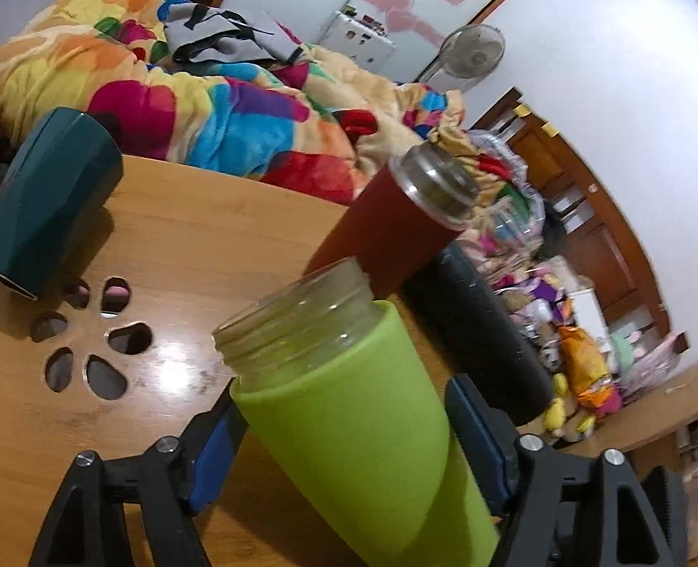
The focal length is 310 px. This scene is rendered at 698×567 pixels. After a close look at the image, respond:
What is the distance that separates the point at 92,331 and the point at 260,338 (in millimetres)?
123

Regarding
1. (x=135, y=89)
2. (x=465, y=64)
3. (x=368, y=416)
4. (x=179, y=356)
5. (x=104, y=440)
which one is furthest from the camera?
(x=465, y=64)

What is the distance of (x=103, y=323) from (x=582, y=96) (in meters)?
1.781

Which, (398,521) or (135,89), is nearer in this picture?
(398,521)

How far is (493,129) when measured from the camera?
1.420 m

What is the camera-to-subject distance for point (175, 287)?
0.168 metres

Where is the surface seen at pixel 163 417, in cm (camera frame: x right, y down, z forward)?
(-9.2, 6.5, 12.5)

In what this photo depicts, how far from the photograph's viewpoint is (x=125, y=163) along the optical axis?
19.2 centimetres

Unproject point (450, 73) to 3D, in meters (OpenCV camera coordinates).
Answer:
(0.590, -1.246, 1.476)

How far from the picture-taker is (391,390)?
0.262 ft

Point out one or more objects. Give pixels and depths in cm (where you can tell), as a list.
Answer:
- teal cup (48, 199)
- colourful blanket (228, 106): 36.6 cm

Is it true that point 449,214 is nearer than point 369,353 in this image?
No

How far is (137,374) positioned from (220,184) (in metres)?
0.168

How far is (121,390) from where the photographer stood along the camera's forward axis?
11.9 centimetres

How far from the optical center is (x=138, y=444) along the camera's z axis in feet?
0.358

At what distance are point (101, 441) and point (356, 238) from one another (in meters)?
0.176

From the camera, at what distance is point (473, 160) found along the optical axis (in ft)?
2.475

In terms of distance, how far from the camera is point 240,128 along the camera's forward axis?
0.378m
